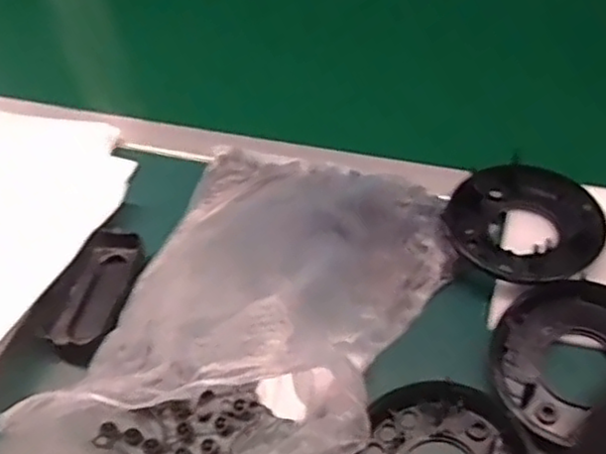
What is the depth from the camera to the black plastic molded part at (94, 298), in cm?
57.0
